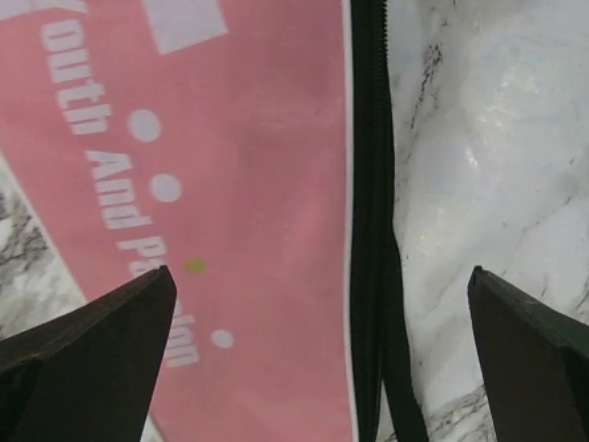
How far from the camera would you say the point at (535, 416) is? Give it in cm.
9.6 cm
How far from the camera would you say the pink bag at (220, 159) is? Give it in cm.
19.5 cm
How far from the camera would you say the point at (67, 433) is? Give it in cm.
9.8 cm
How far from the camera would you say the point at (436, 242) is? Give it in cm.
21.6 cm
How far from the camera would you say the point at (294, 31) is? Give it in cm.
17.4 cm
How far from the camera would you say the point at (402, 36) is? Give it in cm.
18.3 cm
